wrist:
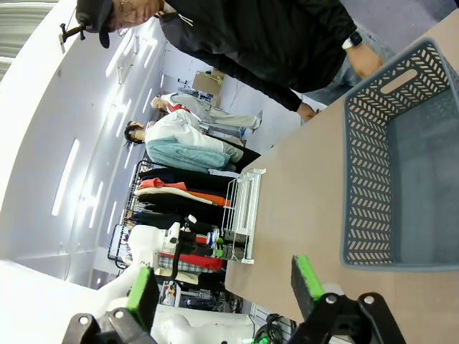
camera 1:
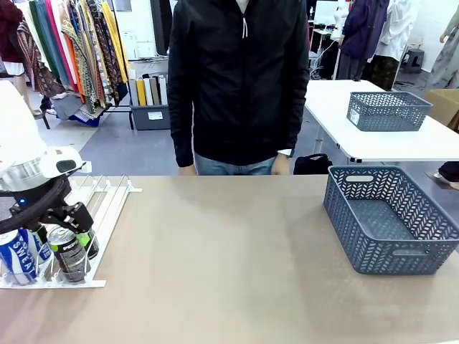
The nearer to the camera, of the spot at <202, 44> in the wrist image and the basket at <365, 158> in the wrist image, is the basket at <365, 158> in the wrist image.
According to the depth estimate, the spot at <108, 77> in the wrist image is 3.6 meters from the camera.
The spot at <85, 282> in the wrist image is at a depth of 3.9 meters.
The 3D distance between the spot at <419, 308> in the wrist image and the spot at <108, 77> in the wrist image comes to 4.3 meters.
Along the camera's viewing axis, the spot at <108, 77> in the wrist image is 3.6 meters out.
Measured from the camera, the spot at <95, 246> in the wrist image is 4.3 meters away.
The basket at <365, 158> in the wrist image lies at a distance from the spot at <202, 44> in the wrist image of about 0.5 meters.
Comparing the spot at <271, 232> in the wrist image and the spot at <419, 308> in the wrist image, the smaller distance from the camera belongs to the spot at <419, 308> in the wrist image.
